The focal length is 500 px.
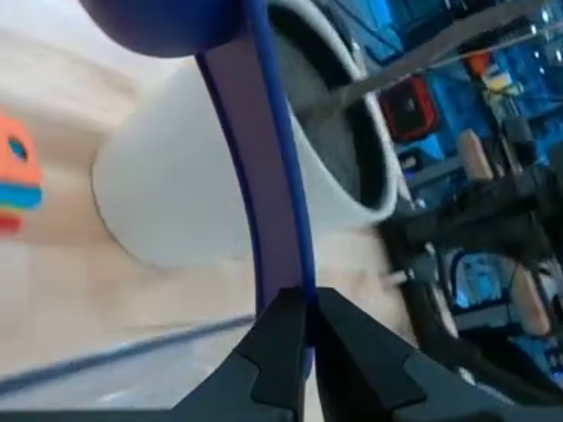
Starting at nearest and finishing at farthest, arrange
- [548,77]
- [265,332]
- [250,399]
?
[250,399]
[265,332]
[548,77]

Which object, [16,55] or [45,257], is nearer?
[45,257]

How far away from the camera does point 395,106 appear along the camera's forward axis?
3.616m

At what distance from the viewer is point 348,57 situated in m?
0.310

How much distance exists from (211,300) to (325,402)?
260 mm

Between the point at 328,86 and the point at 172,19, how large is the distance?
0.241 metres

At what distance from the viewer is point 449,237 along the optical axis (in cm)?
60.5

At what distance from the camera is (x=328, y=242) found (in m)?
0.533

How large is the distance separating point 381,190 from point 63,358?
7.74 inches

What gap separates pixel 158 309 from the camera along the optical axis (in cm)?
29.9

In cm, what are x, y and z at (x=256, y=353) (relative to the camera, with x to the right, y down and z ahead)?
(-0.4, 2.1, 7.3)

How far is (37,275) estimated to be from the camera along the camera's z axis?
0.781 ft

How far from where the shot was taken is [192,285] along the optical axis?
333mm

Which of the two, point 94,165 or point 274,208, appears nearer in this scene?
point 274,208

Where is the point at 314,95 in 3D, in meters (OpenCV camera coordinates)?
(0.019, -0.069, 0.300)

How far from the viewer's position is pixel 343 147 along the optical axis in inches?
12.40

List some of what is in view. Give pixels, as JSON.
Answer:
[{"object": "white pot", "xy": [227, 175]}]

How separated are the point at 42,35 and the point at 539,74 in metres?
3.802
